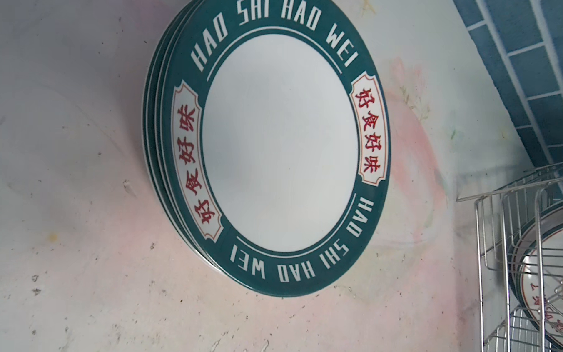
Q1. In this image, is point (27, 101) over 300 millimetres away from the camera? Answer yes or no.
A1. No.

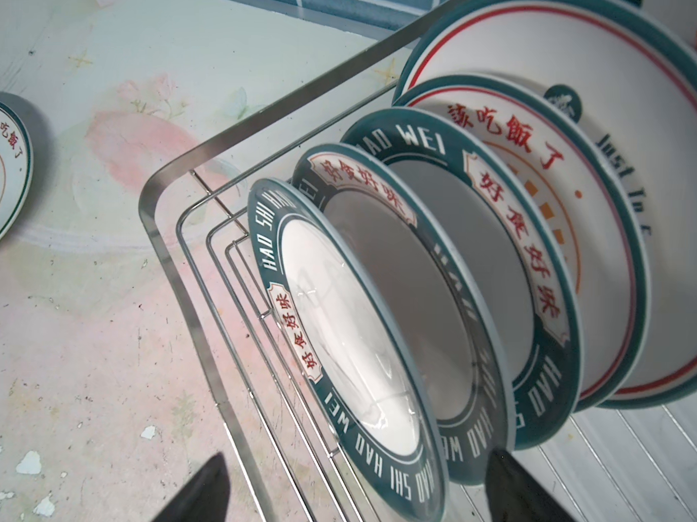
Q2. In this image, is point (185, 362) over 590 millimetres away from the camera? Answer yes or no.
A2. No.

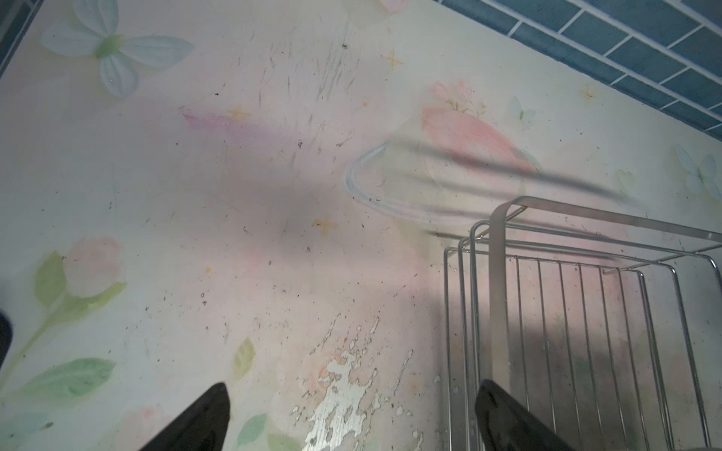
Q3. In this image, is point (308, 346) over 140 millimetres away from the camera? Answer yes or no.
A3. Yes.

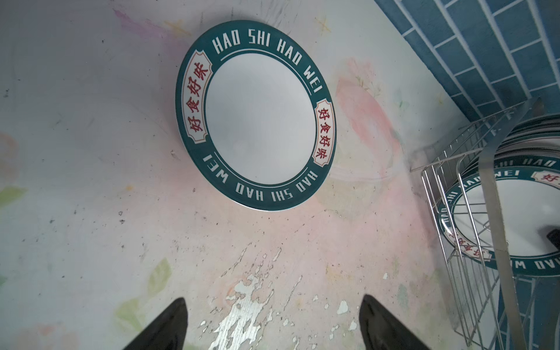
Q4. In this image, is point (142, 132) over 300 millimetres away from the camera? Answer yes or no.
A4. No.

